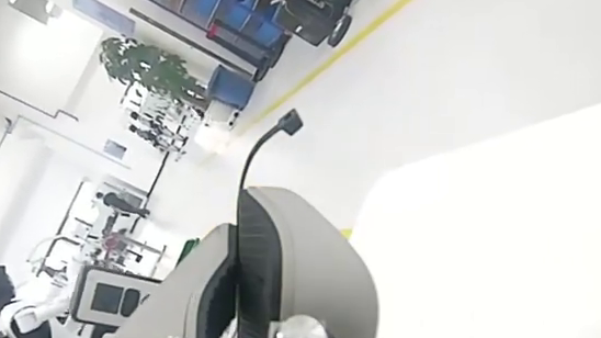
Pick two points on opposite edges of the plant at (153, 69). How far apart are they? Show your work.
True size ≈ 136.9 cm
Edge pixels: (100, 51), (200, 85)
Apparent size = √((200 - 100)² + (85 - 51)²) = 106 px
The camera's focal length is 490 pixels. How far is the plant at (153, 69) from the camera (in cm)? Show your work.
Distance = focal length · true size / apparent size = 490 · 136.9 / 106 = 632.8 cm
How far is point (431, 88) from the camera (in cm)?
208.5
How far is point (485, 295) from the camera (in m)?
0.390
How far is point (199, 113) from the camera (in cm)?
627.0
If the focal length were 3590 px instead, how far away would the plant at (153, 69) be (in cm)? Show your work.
Distance = focal length · true size / apparent size = 3590 · 136.9 / 106 = 4636.5 cm
